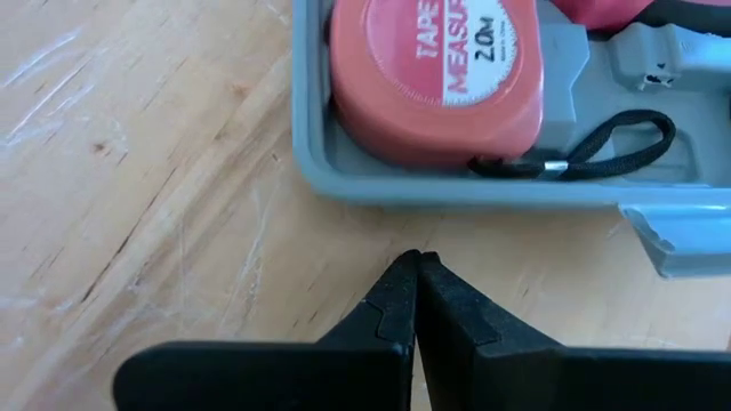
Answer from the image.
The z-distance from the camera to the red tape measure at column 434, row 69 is 93 millimetres.
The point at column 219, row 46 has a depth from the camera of 114 millimetres.
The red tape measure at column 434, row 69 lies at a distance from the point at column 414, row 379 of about 84 millimetres.
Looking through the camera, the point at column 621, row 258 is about 125 millimetres away.
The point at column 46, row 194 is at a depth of 97 millimetres.
